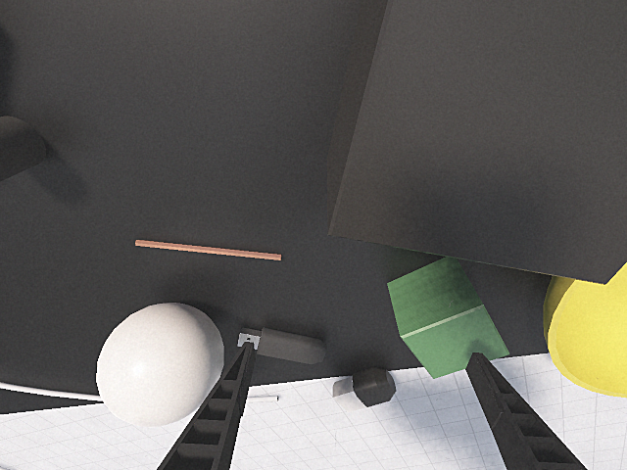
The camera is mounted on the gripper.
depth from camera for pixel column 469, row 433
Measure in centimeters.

24.4 cm.

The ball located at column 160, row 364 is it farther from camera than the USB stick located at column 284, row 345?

No.

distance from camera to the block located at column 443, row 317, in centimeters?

12.8 cm.

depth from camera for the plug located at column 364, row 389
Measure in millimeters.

189 mm.

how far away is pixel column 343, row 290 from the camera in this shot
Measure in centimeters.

16.6 cm.

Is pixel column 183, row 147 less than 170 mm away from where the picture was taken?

Yes.

